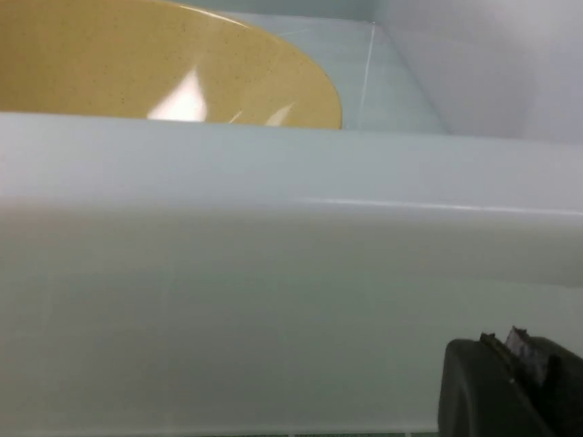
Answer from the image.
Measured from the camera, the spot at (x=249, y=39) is 0.333 m away.
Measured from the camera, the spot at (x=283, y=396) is 0.202 m away.
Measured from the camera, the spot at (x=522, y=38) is 0.360 m away.
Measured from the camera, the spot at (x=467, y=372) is 0.104 m away.
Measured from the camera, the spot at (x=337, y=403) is 0.210 m away.
